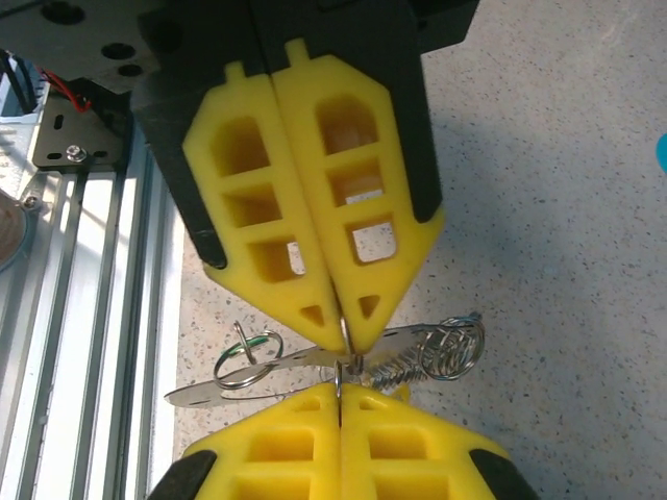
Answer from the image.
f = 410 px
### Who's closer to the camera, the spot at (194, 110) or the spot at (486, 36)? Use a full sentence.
The nearer to the camera, of the spot at (194, 110) and the spot at (486, 36), is the spot at (194, 110).

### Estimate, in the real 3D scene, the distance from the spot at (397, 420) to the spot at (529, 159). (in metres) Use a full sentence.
Going straight from the spot at (397, 420) to the spot at (529, 159) covers 0.353 metres.

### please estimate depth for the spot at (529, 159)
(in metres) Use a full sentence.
Judging by eye, the spot at (529, 159) is 0.364 metres from the camera.

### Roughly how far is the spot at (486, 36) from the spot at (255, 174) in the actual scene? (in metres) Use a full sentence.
The actual distance between the spot at (486, 36) and the spot at (255, 174) is close to 0.450 metres.

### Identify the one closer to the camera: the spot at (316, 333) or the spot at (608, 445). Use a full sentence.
In this photo, of the spot at (316, 333) and the spot at (608, 445), the one closer to the camera is the spot at (316, 333).

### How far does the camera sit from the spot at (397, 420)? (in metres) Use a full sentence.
The spot at (397, 420) has a depth from the camera of 0.072 metres.

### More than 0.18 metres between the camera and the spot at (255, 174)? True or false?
False.

